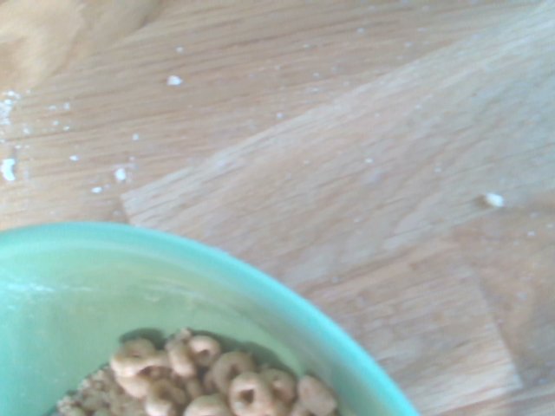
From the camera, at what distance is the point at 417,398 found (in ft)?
0.50

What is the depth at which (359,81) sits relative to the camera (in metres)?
0.16

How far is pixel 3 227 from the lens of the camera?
190mm

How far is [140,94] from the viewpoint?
178 millimetres

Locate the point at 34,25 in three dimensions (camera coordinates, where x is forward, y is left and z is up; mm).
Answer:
(189, 87, 63)

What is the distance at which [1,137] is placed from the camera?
0.19 metres

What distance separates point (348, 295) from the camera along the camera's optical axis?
6.26 inches

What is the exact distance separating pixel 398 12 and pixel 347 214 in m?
0.06

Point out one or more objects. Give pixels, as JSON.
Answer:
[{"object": "cereal", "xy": [235, 381]}]

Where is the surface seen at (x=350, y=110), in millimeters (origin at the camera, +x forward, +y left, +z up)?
(161, -22, 28)

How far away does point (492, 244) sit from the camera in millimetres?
150

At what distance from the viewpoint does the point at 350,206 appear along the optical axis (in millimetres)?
160

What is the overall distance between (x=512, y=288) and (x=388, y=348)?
0.04 metres

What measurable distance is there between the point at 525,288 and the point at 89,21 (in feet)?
0.54

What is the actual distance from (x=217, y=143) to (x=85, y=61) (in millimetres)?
57
